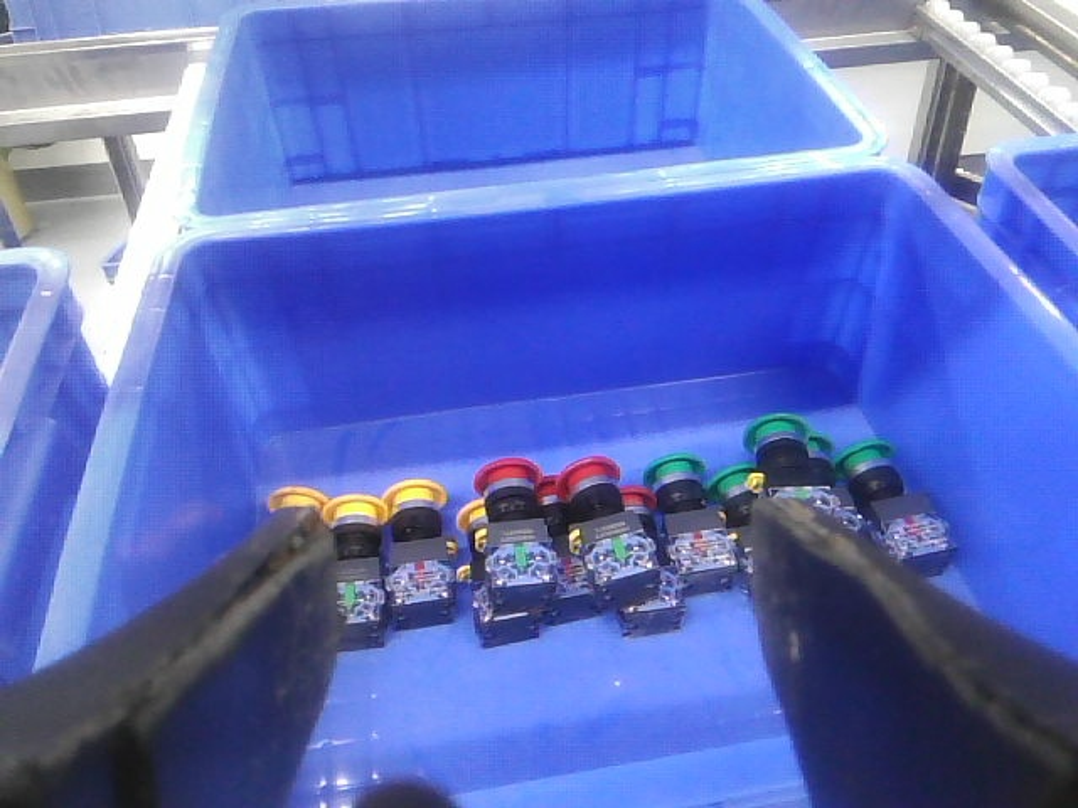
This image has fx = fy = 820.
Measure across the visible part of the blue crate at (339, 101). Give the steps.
Actual span ≈ 42.8 cm
Opposite edges: (195, 118), (828, 75)
Span in the image = √((828 − 195)² + (118 − 75)²) = 634 px
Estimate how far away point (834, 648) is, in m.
0.09
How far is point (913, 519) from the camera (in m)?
0.46
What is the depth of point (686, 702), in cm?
42.0
